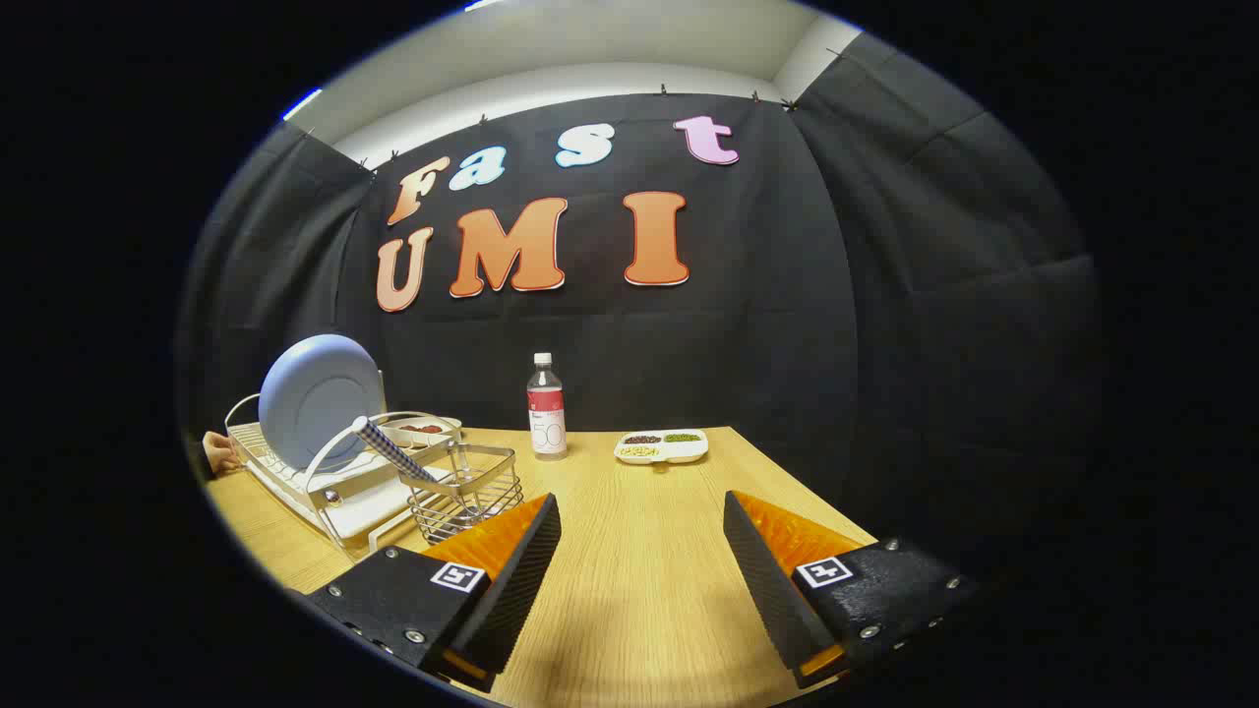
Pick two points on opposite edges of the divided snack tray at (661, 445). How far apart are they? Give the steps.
Real span ≈ 14.9 cm
Edges: (614, 450), (708, 445)
Span in pixels = √((708 − 614)² + (450 − 445)²) = 94 px
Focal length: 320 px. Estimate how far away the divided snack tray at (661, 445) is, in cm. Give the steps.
Distance from the camera = focal length × real span / span in pixels = 320 × 14.9 / 94 = 50.7 cm
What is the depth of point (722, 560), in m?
0.190
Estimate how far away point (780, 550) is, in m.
0.085
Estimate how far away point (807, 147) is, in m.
0.657
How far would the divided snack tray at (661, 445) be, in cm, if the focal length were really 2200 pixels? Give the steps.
Distance from the camera = focal length × real span / span in pixels = 2200 × 14.9 / 94 = 348.7 cm
